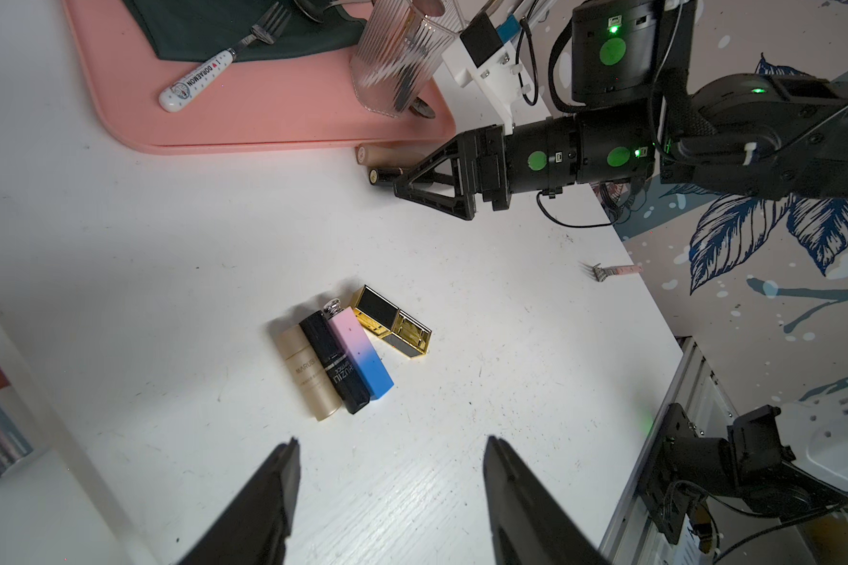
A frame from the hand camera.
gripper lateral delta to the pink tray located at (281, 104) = left by 0.108 m
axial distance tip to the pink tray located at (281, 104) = 0.289 m
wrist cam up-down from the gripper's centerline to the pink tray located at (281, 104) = up by 0.081 m
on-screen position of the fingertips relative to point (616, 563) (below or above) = above
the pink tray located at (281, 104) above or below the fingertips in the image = above
